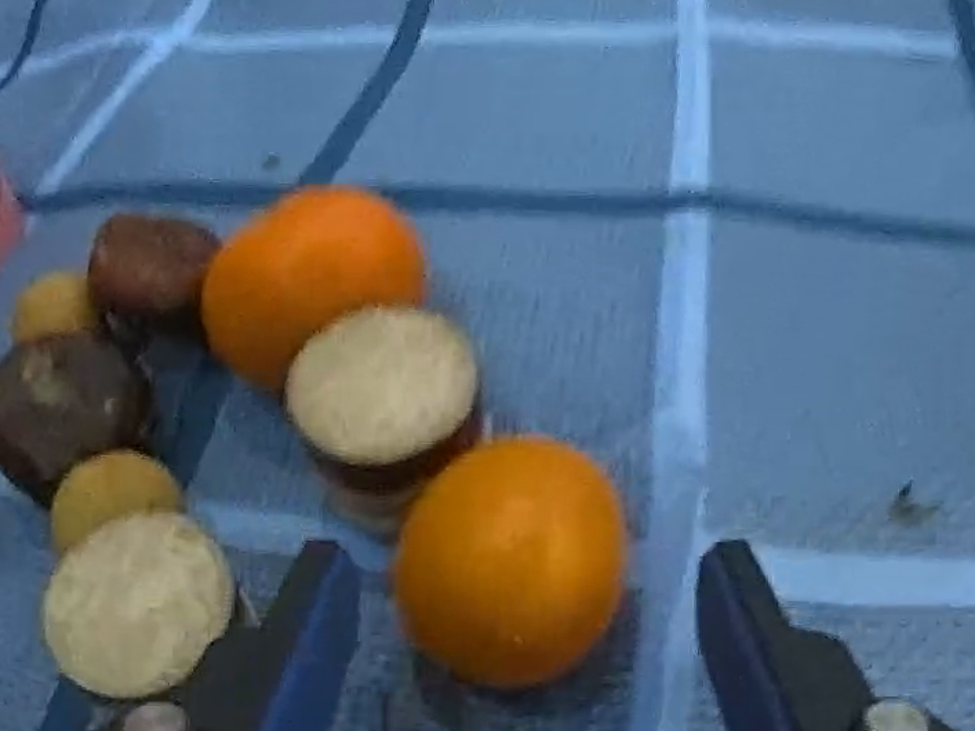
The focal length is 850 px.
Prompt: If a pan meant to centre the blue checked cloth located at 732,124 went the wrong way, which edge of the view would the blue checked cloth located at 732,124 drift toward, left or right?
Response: right

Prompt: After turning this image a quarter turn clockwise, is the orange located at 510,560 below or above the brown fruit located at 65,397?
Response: below

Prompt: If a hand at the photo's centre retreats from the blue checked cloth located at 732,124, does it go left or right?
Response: left

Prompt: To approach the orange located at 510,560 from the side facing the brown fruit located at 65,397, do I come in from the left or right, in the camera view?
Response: left

